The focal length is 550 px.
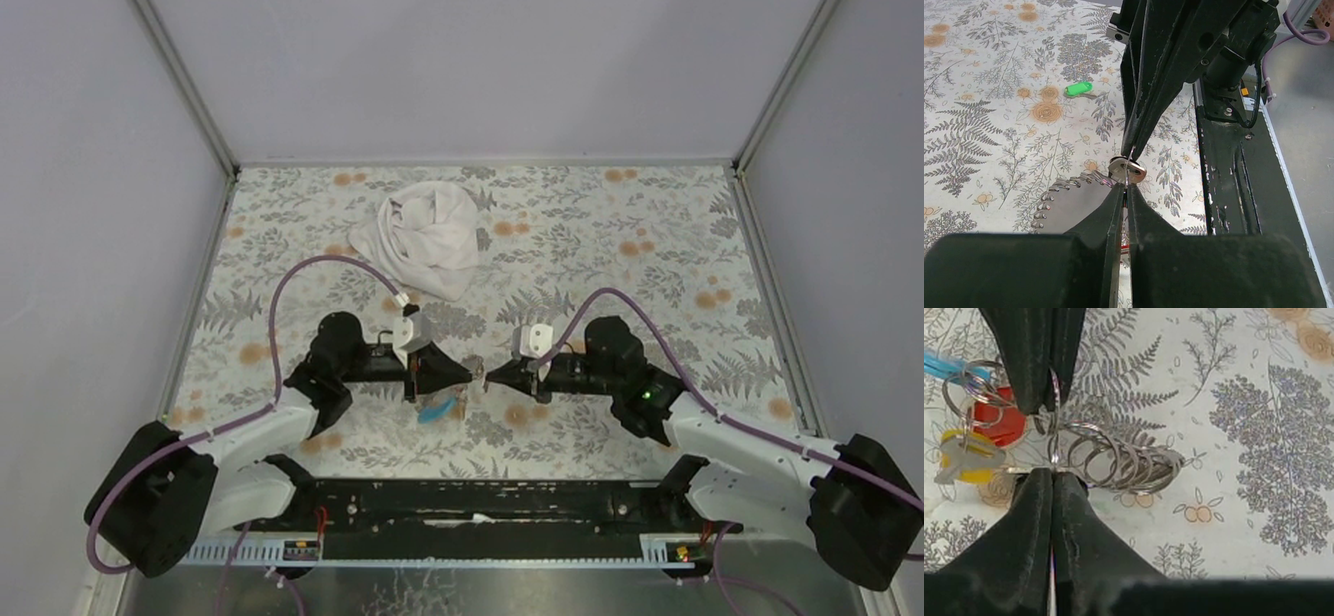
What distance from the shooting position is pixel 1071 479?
0.14 meters

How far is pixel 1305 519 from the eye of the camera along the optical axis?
0.34 meters

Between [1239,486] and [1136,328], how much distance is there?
123 millimetres

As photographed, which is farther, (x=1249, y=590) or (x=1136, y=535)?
(x=1136, y=535)

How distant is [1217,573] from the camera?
1.039 feet

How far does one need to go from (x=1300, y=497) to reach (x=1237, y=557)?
0.06m

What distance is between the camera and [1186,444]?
343 millimetres

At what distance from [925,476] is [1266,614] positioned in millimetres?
283

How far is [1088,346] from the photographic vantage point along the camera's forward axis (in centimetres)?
35.2

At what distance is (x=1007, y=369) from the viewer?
158 millimetres

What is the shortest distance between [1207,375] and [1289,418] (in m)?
0.06

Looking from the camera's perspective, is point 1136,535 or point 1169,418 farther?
point 1169,418

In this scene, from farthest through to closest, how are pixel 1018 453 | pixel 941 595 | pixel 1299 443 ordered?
pixel 1299 443 → pixel 1018 453 → pixel 941 595

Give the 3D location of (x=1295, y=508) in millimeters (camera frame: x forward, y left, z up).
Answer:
(346, -98, -27)

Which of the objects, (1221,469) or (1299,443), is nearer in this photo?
(1221,469)

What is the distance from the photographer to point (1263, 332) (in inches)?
15.53

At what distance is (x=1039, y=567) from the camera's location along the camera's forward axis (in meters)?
0.09

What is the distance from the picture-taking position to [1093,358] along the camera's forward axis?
0.35 metres

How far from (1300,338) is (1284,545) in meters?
0.15

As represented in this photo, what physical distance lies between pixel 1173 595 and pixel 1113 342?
1.099 feet

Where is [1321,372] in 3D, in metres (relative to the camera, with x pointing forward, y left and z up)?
(0.393, -0.132, 0.062)

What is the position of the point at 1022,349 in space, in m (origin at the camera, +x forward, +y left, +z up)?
(0.148, 0.029, 0.031)

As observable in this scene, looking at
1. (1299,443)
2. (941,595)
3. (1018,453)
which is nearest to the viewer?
(941,595)
